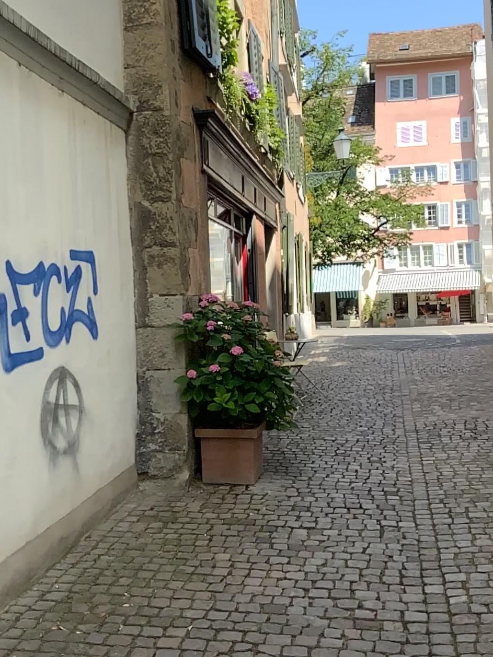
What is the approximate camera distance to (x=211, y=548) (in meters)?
4.62

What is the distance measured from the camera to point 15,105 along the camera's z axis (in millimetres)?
4080

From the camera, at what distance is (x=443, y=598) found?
152 inches

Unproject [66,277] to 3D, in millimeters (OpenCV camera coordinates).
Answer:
(-1010, -287, 4664)

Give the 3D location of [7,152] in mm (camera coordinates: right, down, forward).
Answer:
(-1151, -851, 3974)

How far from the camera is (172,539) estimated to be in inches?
187

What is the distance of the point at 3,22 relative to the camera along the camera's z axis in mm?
3953

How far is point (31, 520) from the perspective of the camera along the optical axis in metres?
4.15

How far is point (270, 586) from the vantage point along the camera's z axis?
4053mm

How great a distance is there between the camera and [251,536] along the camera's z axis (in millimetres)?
4810

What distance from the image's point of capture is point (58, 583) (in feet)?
13.5
